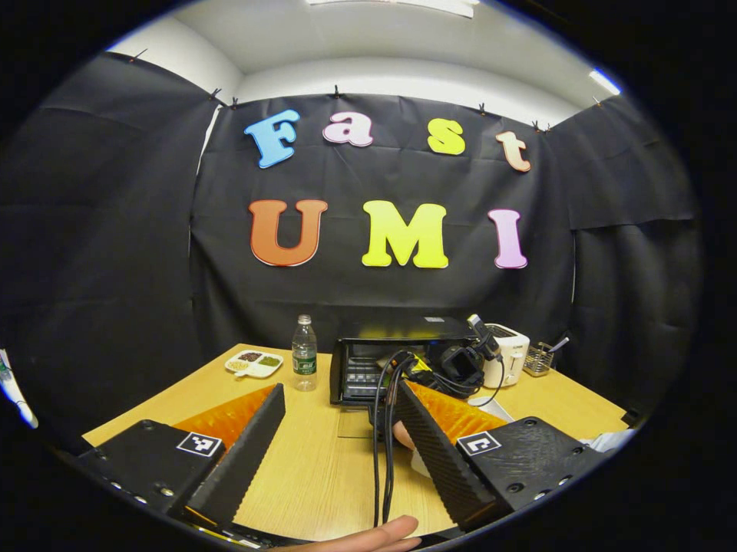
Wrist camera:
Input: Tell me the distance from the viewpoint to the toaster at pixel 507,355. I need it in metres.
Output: 0.504 metres.
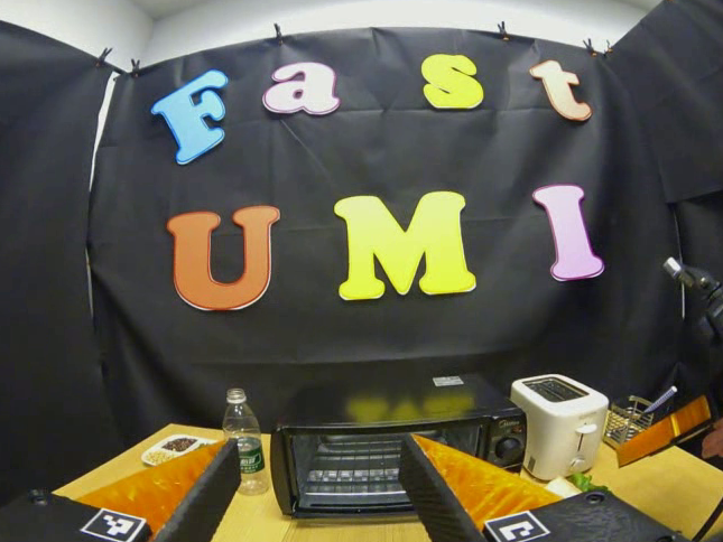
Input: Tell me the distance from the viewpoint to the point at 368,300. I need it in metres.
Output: 0.836 metres.
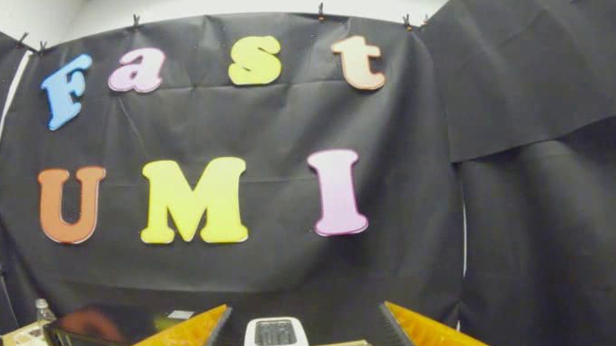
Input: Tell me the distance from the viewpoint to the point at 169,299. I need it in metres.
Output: 0.766 metres.
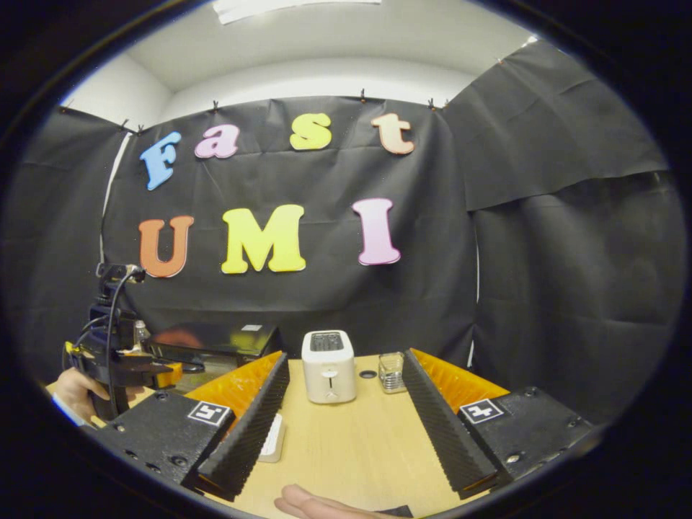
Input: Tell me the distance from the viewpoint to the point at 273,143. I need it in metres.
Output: 0.917 metres.
